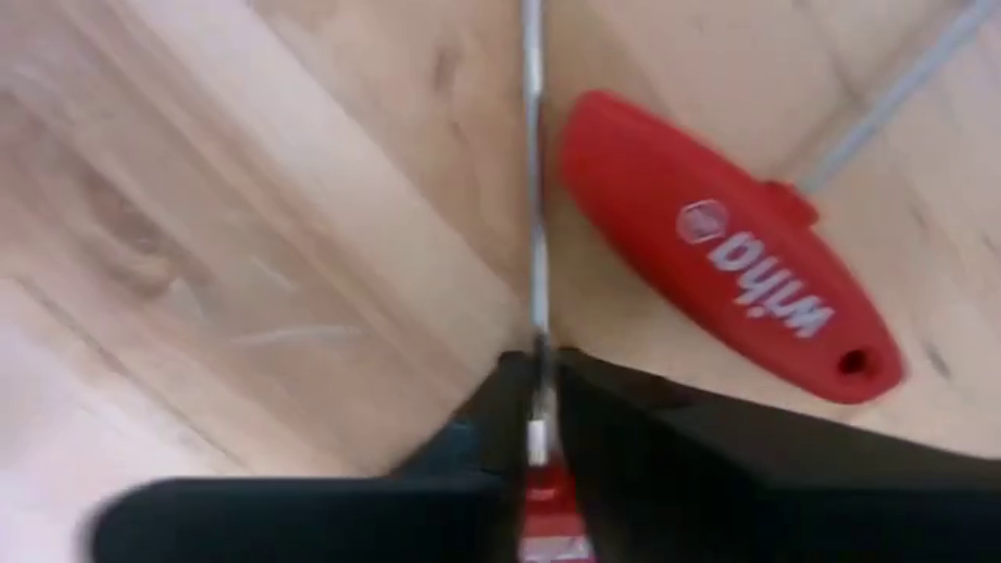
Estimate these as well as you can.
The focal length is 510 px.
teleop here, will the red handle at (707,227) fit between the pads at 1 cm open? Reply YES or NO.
NO
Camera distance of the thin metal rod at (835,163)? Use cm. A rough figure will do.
approximately 8 cm
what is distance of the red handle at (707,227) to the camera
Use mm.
approximately 72 mm
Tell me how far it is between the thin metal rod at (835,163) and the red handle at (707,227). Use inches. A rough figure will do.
approximately 1 in
